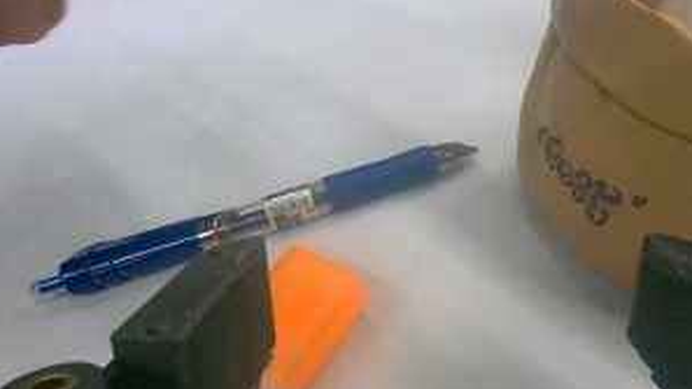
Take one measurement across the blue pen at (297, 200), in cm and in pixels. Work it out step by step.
Physical span ≈ 14.6 cm
Endpoints: (34, 288), (469, 144)
Span in pixels = √((469 - 34)² + (288 - 144)²) = 458 px
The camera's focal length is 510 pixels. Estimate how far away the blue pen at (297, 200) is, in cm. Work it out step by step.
Depth = focal length × physical span / span in pixels = 510 × 14.6 / 458 = 16.3 cm
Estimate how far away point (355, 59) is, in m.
0.22
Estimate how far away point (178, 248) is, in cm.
15.9
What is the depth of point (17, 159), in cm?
20.2
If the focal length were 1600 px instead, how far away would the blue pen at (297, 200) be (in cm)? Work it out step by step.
Depth = focal length × physical span / span in pixels = 1600 × 14.6 / 458 = 51.0 cm
